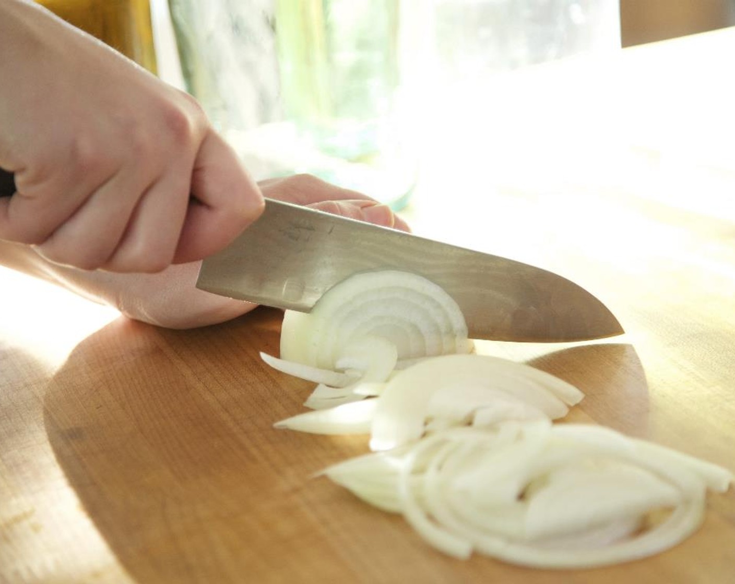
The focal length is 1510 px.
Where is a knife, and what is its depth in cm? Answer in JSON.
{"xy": [355, 245], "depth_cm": 60.9}
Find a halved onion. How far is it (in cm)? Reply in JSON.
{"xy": [376, 317], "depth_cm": 61.6}
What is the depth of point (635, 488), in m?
0.50
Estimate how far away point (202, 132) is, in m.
0.53
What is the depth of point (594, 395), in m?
0.59
